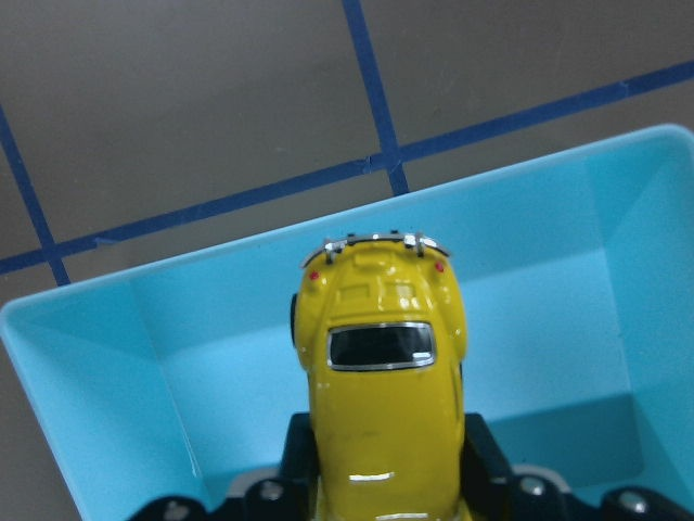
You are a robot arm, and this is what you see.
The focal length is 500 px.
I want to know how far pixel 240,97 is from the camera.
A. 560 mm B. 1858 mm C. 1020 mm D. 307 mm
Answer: D.
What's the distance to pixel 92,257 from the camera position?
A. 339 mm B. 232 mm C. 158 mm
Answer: A.
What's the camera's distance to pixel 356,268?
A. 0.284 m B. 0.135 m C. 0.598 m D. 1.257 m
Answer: B.
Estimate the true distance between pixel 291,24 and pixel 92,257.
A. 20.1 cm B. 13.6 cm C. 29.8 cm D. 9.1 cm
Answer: A.
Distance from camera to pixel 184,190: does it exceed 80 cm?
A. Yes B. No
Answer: B.
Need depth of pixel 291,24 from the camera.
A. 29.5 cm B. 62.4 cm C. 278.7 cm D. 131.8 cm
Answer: A.
